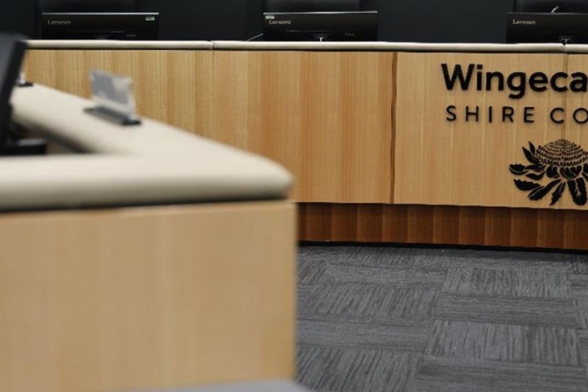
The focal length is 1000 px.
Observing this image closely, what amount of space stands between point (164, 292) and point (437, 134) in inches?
115

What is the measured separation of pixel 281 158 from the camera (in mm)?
3925

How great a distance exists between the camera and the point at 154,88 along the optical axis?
389 centimetres

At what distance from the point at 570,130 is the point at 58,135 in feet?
9.22

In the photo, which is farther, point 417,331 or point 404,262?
point 404,262

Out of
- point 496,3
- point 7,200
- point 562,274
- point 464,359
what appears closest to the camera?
point 7,200

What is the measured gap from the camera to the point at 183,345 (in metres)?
1.03

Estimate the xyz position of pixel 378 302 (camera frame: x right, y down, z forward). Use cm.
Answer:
(28, 35, 334)

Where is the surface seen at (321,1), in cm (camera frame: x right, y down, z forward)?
(13, -95, 483)

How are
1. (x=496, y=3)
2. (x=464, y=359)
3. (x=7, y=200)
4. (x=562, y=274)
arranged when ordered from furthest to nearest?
1. (x=496, y=3)
2. (x=562, y=274)
3. (x=464, y=359)
4. (x=7, y=200)

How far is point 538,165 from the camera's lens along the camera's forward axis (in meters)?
3.80

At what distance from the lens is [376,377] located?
2685 millimetres

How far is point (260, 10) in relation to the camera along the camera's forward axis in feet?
20.9

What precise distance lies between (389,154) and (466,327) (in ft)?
3.21

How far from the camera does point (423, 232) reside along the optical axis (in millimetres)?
3990

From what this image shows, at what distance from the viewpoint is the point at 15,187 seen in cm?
95

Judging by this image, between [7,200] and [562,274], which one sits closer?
[7,200]

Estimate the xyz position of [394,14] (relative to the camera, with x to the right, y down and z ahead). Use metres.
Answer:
(0.63, -1.13, 6.20)

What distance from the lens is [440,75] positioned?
3.80 m

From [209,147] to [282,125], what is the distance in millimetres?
2796

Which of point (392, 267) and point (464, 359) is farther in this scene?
point (392, 267)

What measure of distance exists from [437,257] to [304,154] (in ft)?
2.15

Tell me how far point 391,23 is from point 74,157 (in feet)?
17.6
